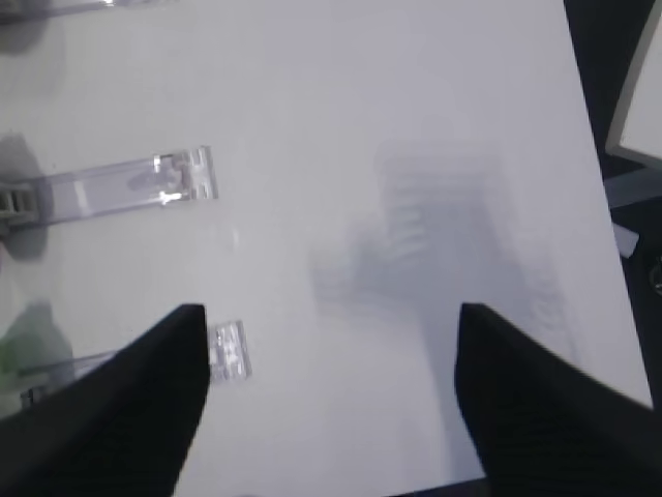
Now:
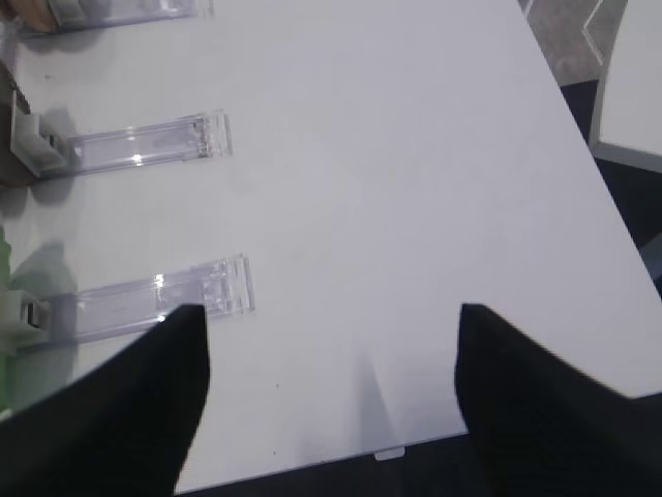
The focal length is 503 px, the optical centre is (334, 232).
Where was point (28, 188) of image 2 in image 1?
[1, 243]
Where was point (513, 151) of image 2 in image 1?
[522, 196]
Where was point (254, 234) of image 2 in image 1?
[246, 295]
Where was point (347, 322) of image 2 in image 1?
[338, 389]
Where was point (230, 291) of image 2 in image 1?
[225, 358]
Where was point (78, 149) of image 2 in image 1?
[45, 195]
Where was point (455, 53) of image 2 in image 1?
[473, 58]
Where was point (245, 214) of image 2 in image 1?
[235, 272]
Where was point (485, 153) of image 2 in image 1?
[491, 199]
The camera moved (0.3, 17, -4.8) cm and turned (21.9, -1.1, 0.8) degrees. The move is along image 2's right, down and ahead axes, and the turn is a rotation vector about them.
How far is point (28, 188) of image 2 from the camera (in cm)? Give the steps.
In image 1: (1, 243)
Lens distortion: small
Without the rotation = (1, 243) rotated by (-21.9, 1.1, -0.8) degrees = (-12, 451)
Disparity in y = 451 - 188 = 263 px
Pixels from centre = 451 - 232 = 219 px
Depth = (focal length · move down - pixels from centre · move ahead) / disparity = (503 · 17 - 219 · (-4.8)) / 263 = (8551 - (-1051.2)) / 263 = 9602.2 / 263 = 36.5 cm
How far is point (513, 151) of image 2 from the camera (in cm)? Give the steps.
In image 1: (522, 196)
Lens distortion: small
Without the rotation = (522, 196) rotated by (-21.9, 1.1, -0.8) degrees = (543, 391)
Disparity in y = 391 - 151 = 240 px
Pixels from centre = 391 - 232 = 159 px
Depth = (focal length · move down - pixels from centre · move ahead) / disparity = (503 · 17 - 159 · (-4.8)) / 240 = (8551 - (-763.2)) / 240 = 9314.2 / 240 = 38.8 cm
